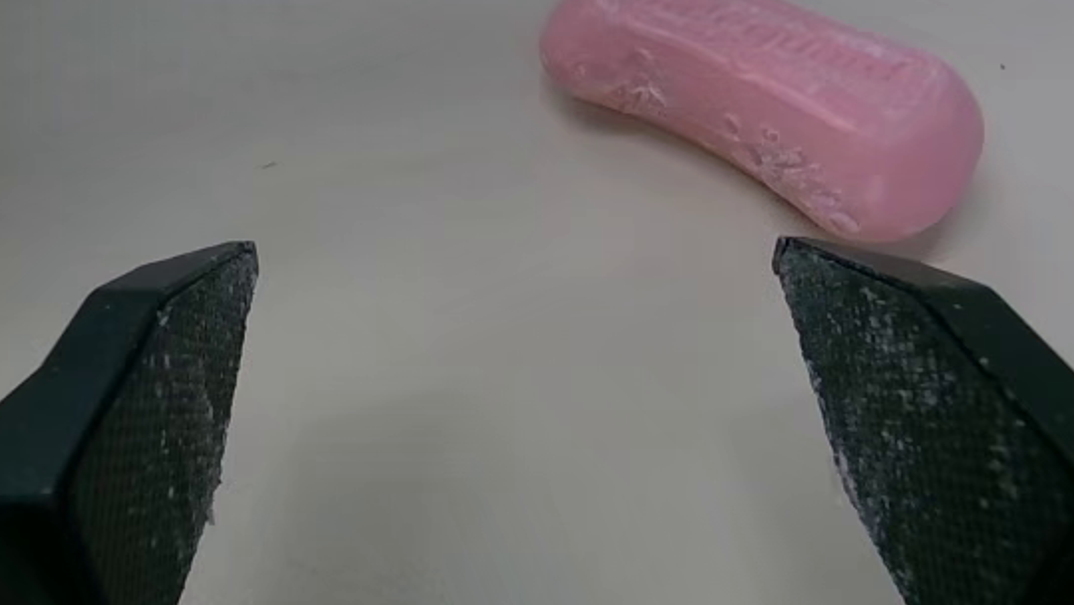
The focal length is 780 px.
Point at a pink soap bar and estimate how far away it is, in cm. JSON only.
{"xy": [856, 126], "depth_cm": 13.8}
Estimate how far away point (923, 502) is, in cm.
7.2
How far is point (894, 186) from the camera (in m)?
0.137
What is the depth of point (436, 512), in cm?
12.4
